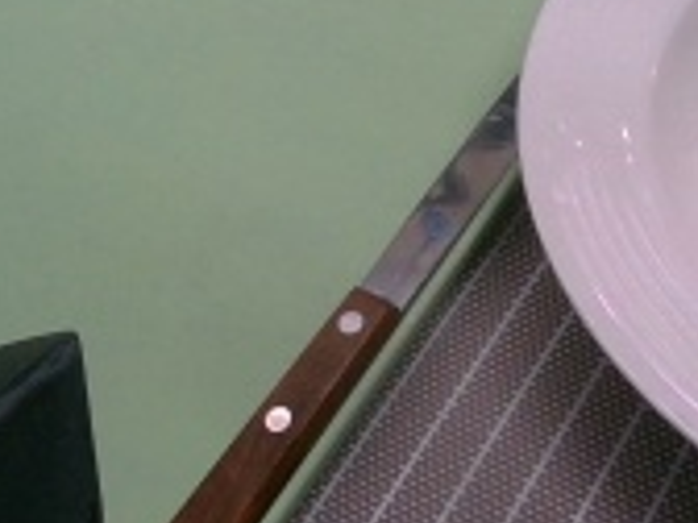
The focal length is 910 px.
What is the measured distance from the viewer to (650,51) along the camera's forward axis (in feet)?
0.699

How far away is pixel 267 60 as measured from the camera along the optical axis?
0.904 feet

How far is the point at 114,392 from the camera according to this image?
0.227 meters

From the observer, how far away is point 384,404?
21.1 cm

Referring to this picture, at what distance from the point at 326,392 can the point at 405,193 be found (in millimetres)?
63

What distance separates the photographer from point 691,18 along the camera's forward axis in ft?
0.721

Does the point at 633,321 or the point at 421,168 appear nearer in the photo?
the point at 633,321

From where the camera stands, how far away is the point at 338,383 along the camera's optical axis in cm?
20.5

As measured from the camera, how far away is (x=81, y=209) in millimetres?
260

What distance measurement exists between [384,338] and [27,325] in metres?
0.096

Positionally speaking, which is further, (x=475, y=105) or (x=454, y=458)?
(x=475, y=105)

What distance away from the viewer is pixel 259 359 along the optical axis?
8.81 inches

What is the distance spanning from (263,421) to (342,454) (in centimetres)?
2.0

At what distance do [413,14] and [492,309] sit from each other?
10.3 cm

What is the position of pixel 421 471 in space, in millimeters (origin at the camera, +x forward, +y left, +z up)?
(201, -17, -47)

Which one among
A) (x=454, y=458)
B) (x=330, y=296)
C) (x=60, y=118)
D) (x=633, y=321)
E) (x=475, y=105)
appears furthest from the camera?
(x=60, y=118)

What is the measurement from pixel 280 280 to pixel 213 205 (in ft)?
0.105

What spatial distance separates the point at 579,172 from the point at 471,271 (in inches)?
1.65

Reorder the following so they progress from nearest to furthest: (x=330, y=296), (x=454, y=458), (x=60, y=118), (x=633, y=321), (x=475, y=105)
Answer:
(x=633, y=321)
(x=454, y=458)
(x=330, y=296)
(x=475, y=105)
(x=60, y=118)

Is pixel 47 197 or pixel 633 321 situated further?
pixel 47 197

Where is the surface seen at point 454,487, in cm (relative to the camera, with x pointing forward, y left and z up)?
(19.7, -2.4, -5.0)

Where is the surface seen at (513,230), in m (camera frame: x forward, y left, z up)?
(0.229, -0.043, 0.008)

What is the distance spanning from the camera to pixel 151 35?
291 mm
